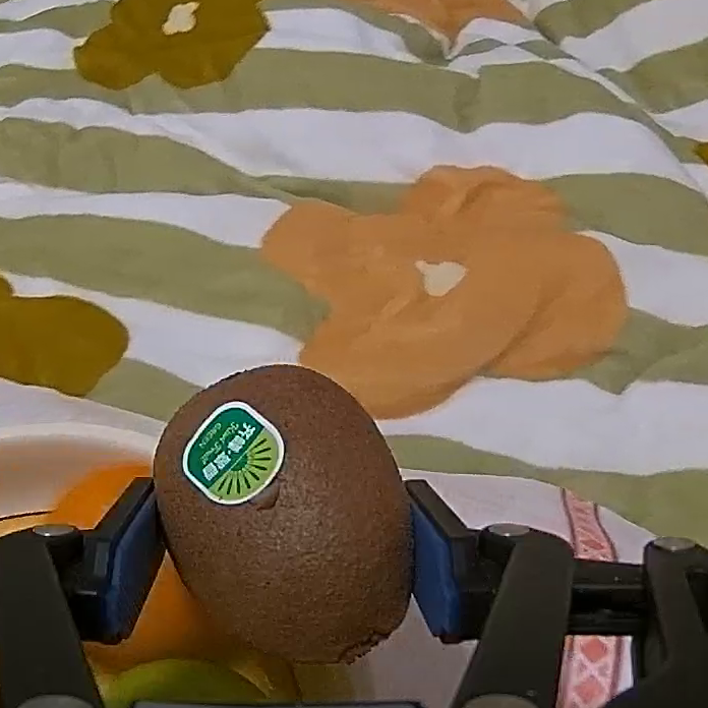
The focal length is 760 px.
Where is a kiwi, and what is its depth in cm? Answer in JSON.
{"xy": [300, 559], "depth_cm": 11.6}
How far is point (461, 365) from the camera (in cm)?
51.1
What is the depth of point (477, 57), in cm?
71.1
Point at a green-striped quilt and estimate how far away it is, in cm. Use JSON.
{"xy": [554, 201], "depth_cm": 58.4}
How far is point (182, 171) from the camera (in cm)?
67.8
